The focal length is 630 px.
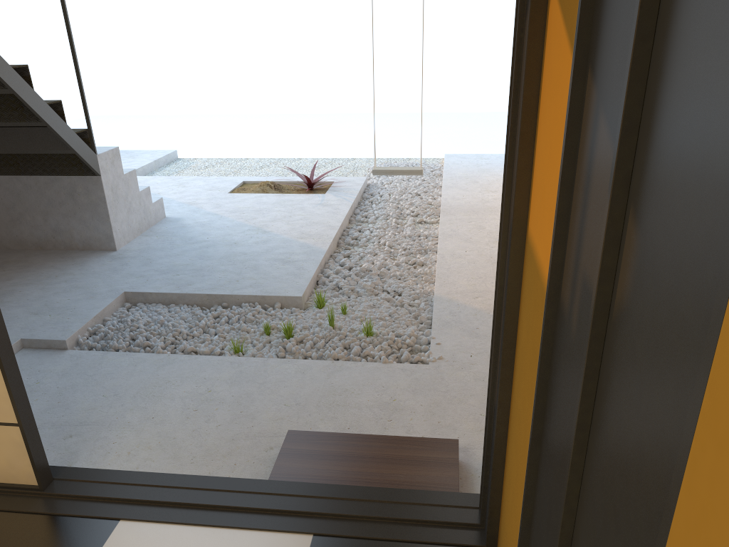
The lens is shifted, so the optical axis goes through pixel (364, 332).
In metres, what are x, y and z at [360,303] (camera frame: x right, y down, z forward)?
(-0.03, -0.19, 4.09)

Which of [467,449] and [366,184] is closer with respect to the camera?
[467,449]

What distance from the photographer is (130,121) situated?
55.9 feet

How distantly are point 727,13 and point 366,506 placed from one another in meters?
1.86

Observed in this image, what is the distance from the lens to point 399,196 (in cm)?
649

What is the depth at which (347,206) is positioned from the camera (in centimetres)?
587

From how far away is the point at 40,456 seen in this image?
221cm

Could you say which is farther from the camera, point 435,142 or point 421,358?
point 435,142

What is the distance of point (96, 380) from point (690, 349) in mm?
3159

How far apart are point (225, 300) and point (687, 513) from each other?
149 inches

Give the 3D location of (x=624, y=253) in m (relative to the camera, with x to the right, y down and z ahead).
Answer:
(0.31, -0.09, 0.75)

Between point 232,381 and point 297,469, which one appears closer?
point 297,469

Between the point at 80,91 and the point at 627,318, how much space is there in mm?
4600

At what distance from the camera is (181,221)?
5561 mm

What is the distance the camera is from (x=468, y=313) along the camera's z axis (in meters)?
3.84

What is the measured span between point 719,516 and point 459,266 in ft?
13.8

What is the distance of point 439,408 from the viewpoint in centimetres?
291

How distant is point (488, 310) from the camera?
12.7 feet

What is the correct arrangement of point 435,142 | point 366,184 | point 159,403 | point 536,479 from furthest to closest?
point 435,142 → point 366,184 → point 159,403 → point 536,479

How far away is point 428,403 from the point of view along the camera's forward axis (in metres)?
2.95

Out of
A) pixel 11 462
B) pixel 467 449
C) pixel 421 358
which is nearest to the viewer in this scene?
pixel 11 462

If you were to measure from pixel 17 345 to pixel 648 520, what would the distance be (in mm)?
3652

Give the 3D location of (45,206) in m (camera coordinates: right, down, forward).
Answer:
(-2.43, -0.96, 4.79)
